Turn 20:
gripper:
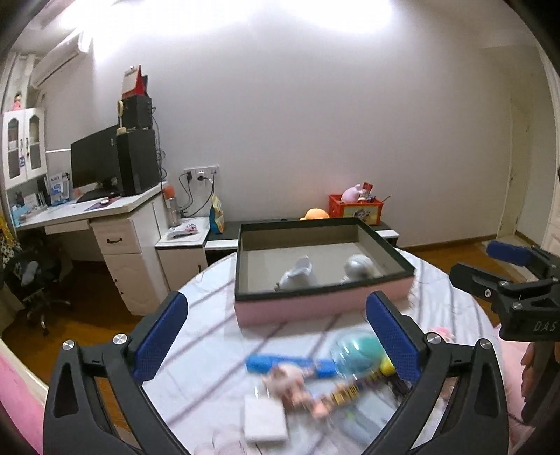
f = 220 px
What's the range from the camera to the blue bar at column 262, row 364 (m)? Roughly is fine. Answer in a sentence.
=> The distance from the camera to the blue bar at column 262, row 364 is 0.21 m.
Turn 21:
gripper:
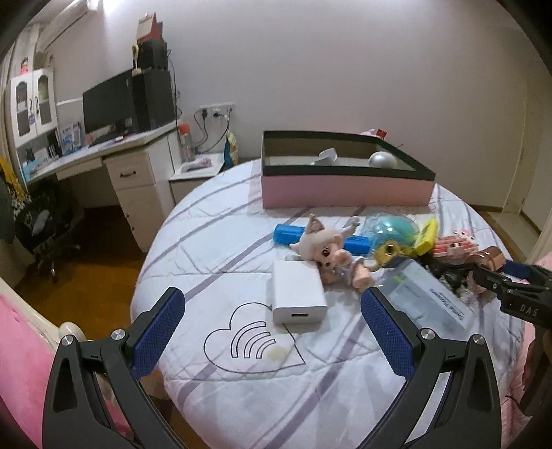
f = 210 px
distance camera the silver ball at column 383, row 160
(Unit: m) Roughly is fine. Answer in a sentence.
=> The distance between the lens and the silver ball at column 383, row 160 is 0.27 m.
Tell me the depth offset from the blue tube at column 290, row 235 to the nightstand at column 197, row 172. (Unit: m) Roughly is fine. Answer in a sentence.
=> The range offset of the nightstand at column 197, row 172 beyond the blue tube at column 290, row 235 is 0.91 m.
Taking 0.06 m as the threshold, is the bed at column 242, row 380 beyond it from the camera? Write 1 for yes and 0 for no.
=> 1
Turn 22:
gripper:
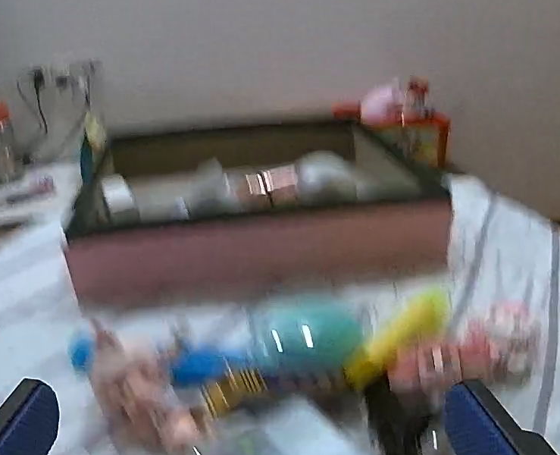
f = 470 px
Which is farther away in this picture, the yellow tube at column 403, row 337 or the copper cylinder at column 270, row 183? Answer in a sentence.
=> Of the yellow tube at column 403, row 337 and the copper cylinder at column 270, row 183, the more distant from the viewpoint is the copper cylinder.
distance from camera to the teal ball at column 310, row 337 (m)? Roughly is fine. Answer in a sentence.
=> The teal ball at column 310, row 337 sits 0.24 m from the camera.
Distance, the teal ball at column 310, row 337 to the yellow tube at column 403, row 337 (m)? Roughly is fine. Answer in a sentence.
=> The teal ball at column 310, row 337 and the yellow tube at column 403, row 337 sit about 0.05 m from each other.
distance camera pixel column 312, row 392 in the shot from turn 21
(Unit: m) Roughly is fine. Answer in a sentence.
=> Seen from the camera, pixel column 312, row 392 in the shot from turn 21 lies at a depth of 0.10 m.
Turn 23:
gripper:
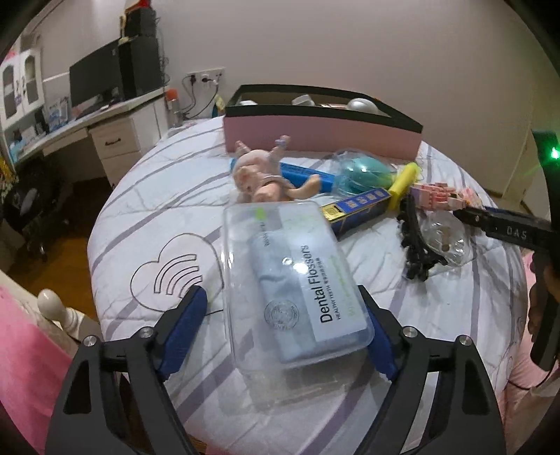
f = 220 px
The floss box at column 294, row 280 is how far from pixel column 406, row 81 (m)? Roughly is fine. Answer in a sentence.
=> Taking depth into account, pixel column 406, row 81 and the floss box at column 294, row 280 are 1.72 m apart.
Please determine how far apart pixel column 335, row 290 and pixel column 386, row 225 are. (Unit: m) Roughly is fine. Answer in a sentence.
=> In the real scene, pixel column 335, row 290 and pixel column 386, row 225 are separated by 0.11 m, point to point.
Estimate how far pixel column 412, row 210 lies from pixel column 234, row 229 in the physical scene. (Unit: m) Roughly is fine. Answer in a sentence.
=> Going straight from pixel column 234, row 229 to pixel column 412, row 210 covers 0.14 m.
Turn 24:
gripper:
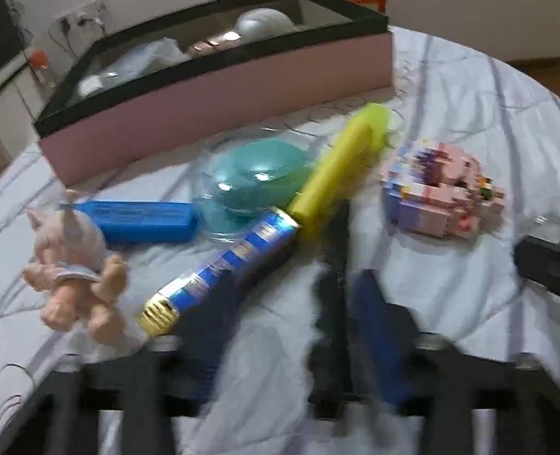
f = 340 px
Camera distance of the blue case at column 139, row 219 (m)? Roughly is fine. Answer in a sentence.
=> The camera sees the blue case at column 139, row 219 at a depth of 0.17 m.
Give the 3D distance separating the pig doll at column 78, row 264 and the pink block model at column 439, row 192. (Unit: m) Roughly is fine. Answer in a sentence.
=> The Euclidean distance from the pig doll at column 78, row 264 to the pink block model at column 439, row 192 measures 0.17 m.
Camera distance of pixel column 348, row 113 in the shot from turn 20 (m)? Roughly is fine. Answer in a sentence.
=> The camera is separated from pixel column 348, row 113 in the shot from turn 20 by 1.24 m.
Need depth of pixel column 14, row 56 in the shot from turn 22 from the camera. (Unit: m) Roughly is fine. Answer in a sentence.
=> The range from the camera to pixel column 14, row 56 in the shot from turn 22 is 1.24 m.
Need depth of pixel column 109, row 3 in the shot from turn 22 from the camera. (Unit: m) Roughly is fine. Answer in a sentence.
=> The distance between the lens and pixel column 109, row 3 in the shot from turn 22 is 1.23 m.
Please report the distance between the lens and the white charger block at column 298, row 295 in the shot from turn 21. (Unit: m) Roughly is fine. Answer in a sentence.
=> In camera coordinates, the white charger block at column 298, row 295 in the shot from turn 21 has a depth of 0.15 m.
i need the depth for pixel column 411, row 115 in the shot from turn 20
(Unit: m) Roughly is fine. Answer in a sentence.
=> The range from the camera to pixel column 411, row 115 in the shot from turn 20 is 1.25 m.
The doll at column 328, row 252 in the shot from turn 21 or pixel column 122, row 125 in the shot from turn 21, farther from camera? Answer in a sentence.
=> Of the doll at column 328, row 252 in the shot from turn 21 and pixel column 122, row 125 in the shot from turn 21, the one with the larger depth is pixel column 122, row 125 in the shot from turn 21.
